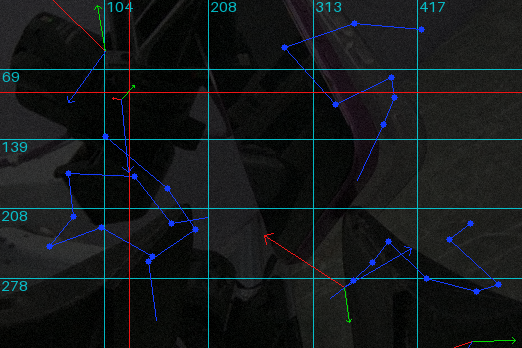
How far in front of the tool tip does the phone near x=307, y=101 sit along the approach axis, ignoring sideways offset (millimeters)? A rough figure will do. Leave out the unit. 28
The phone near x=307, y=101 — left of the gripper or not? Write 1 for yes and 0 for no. 0
